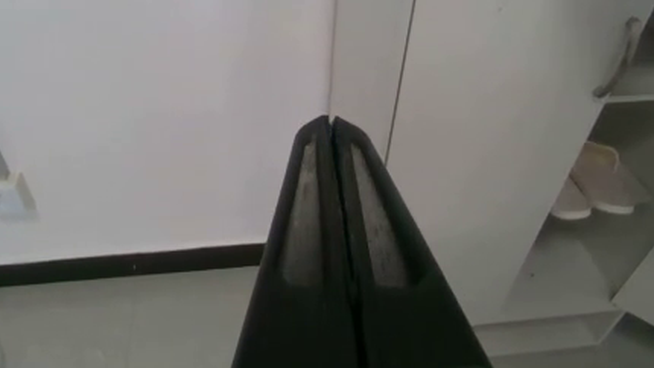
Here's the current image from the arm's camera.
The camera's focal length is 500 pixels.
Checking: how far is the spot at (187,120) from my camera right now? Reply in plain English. 29 inches from the camera.
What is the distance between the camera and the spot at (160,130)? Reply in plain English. Looks like 29 inches.
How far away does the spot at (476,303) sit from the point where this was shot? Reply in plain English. Looks like 31 inches.
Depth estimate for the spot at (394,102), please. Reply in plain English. Somewhere near 18 inches.
